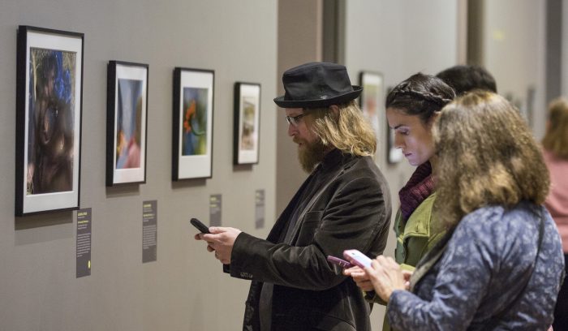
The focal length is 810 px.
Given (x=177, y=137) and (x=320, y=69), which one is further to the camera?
(x=177, y=137)

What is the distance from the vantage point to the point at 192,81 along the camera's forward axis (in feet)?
16.0

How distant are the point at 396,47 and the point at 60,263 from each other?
5.11 meters

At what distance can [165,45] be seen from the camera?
466 centimetres

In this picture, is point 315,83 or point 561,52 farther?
point 561,52

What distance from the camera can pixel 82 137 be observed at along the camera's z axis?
4027mm

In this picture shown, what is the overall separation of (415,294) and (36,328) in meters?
1.97

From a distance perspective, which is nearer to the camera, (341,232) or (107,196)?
(341,232)

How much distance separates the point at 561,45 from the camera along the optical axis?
15594 mm

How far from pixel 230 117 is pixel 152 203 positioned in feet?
3.20

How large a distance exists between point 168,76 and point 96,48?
67 centimetres

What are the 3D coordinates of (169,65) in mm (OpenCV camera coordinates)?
(-661, -581, 4699)

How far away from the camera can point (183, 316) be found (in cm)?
495

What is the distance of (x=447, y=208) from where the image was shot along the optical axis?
102 inches

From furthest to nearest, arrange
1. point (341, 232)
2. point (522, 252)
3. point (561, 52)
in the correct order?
point (561, 52) → point (341, 232) → point (522, 252)

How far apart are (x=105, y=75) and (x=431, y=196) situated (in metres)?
1.86

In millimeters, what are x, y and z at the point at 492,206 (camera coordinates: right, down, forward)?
(645, 127, 2510)

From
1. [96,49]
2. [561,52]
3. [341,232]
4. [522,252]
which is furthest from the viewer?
[561,52]

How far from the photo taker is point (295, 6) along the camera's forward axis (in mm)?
7023

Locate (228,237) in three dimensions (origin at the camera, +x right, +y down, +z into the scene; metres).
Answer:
(-0.25, 0.32, 3.66)

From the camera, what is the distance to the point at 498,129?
2.54 metres

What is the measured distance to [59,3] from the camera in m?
3.84

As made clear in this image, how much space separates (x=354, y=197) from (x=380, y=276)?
0.77 meters
